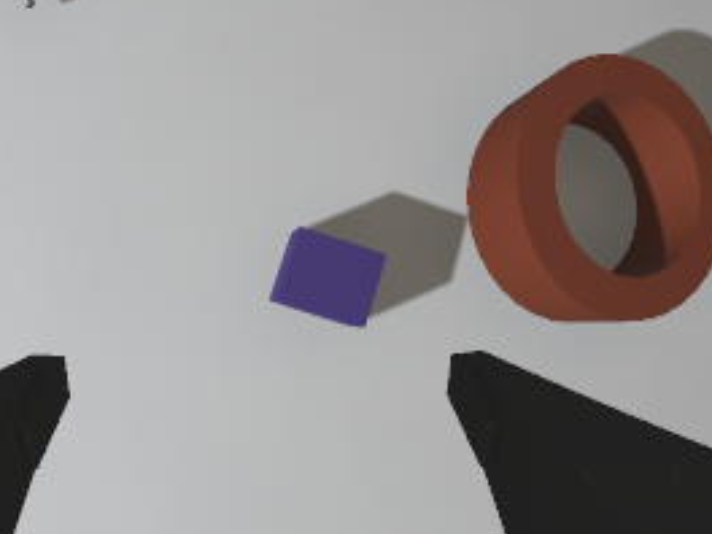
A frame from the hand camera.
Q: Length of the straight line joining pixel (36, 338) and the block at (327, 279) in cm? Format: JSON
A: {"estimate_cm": 11.7}
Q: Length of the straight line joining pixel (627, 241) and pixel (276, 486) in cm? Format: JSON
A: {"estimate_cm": 19.5}
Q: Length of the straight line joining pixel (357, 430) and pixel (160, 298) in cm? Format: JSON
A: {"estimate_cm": 9.6}
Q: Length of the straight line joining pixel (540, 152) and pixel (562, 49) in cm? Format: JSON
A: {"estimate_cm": 9.3}
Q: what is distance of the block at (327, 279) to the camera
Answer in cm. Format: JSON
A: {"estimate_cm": 25.3}
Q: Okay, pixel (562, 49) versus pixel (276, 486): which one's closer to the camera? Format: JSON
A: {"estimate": "pixel (276, 486)"}
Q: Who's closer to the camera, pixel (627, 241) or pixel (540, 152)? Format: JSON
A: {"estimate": "pixel (540, 152)"}
